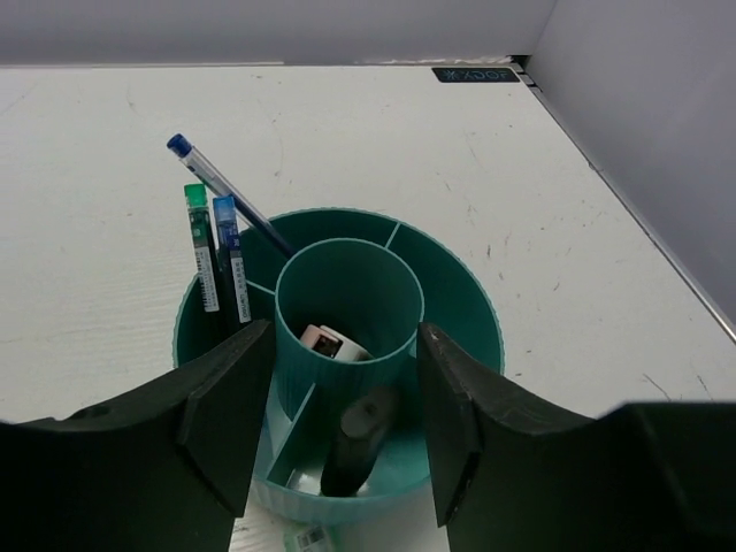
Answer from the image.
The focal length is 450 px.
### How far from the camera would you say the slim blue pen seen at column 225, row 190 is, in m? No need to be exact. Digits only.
0.21

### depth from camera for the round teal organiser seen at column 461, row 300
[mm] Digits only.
241

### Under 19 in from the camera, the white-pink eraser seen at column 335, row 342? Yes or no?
Yes

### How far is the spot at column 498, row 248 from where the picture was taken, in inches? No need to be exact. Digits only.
15

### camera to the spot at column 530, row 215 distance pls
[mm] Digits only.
410

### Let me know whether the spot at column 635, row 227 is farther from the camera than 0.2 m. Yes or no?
Yes

